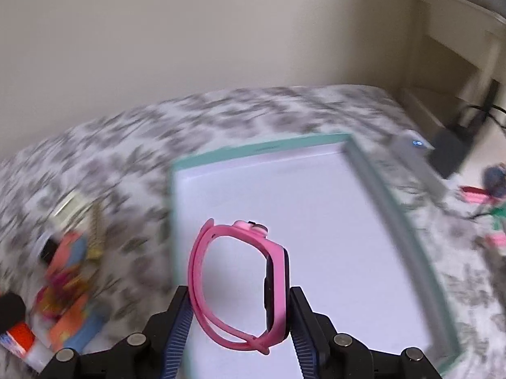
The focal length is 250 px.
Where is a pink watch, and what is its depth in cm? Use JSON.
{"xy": [248, 232], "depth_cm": 12.4}
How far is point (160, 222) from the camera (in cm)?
27.9
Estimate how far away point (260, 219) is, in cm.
26.5
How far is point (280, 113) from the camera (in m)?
0.366
